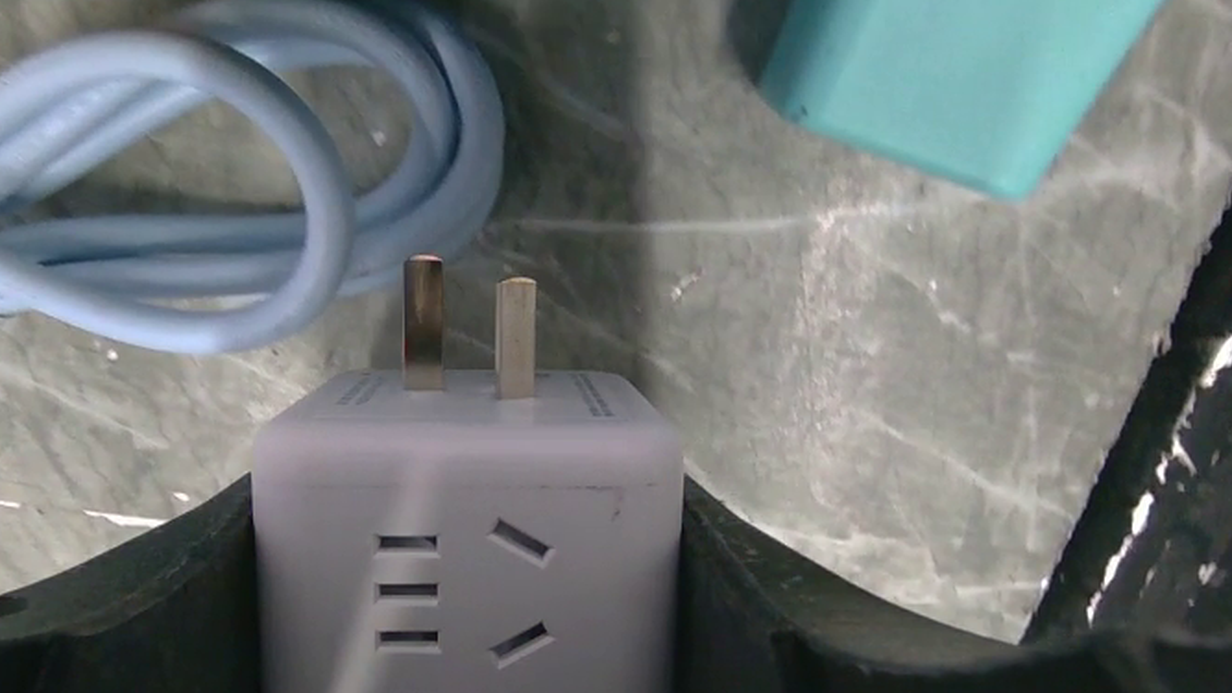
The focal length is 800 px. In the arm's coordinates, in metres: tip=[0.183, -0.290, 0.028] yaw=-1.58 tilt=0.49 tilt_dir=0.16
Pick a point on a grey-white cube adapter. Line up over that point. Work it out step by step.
Grey-white cube adapter: at (468, 492)
Where the gripper would land: (484, 466)
Gap right in the image ~ 0.005 m
Gap up in the image ~ 0.024 m (measured parallel to the ground, though from here the point appears below the landing spot)
Image right, in the arm's axes = (cos(yaw), sin(yaw)) = (cos(-1.58), sin(-1.58)) = (-0.009, -1.000)
Image up, in the arm's axes = (-sin(yaw), cos(yaw)) = (1.000, -0.009)
Move = gap right * image right + gap up * image up = 0.005 * (-0.009, -1.000) + 0.024 * (1.000, -0.009) = (0.024, -0.005) m
New position = tip + move = (0.183, -0.290) + (0.024, -0.005) = (0.207, -0.295) m
Distance to move = sqrt(0.024**2 + (-0.005)**2) = 0.025 m
Lined up before moving (within 0.02 m)? 0.025 >= 0.02, so no
